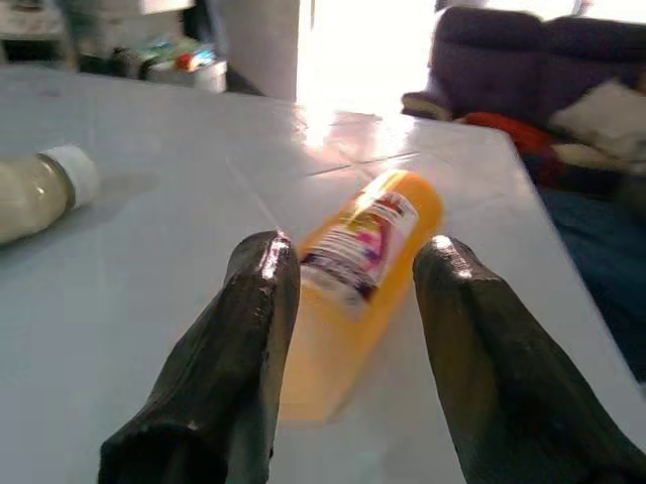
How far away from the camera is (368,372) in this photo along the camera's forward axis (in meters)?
0.17

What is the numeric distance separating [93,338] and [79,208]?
0.12 meters

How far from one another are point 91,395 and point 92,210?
15.3 centimetres

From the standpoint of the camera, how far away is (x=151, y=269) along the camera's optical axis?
0.22m

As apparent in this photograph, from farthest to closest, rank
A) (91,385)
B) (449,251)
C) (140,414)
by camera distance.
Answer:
(91,385)
(449,251)
(140,414)

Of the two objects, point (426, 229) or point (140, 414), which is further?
point (426, 229)

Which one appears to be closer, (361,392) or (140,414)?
(140,414)

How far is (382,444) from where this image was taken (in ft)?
0.47

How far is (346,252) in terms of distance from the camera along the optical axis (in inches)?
7.63

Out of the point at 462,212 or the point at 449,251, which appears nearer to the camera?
the point at 449,251

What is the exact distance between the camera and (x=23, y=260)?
0.712 ft

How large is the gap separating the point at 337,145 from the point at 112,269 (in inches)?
10.86

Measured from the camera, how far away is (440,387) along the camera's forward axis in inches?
3.25

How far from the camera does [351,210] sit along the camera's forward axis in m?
0.23

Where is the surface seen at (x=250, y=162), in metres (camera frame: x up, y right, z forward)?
(0.067, -0.064, 0.365)

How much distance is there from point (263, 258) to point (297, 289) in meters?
0.02

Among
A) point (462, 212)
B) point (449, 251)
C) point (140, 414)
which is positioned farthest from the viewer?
point (462, 212)

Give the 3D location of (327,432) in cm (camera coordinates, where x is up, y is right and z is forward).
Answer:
(-6.9, 0.2, 14.5)

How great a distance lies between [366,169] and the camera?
37.9cm

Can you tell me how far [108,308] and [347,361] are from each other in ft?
0.38

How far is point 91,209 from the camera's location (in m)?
0.27

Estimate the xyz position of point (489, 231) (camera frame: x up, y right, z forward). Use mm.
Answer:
(5, 122, 295)

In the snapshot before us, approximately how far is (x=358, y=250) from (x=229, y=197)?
14.1 cm
